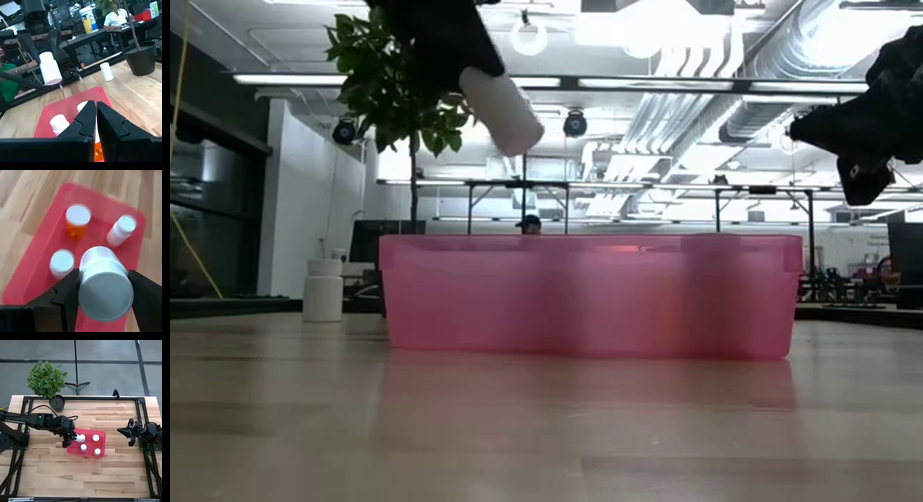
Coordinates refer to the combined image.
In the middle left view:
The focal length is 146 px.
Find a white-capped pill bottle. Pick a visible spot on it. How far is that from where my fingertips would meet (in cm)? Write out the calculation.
Where the fingertips would meet: at (106, 278), depth ≈ 11.0 cm
White-capped pill bottle: at (105, 287), depth ≈ 9.3 cm
Ahead = object depth − fingertip depth = 9.3 − 11.0 = -1.7 cm
Right of the fingertips ≈ -0.2 cm
Down from the fingertips ≈ 0.3 cm
Straight-line distance = √(ahead² + right² + down²) = √((-1.7)² + (-0.2)² + 0.3²) = 1.7 cm
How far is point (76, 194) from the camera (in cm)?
29.1
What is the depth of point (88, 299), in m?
0.094
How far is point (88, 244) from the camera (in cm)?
32.6
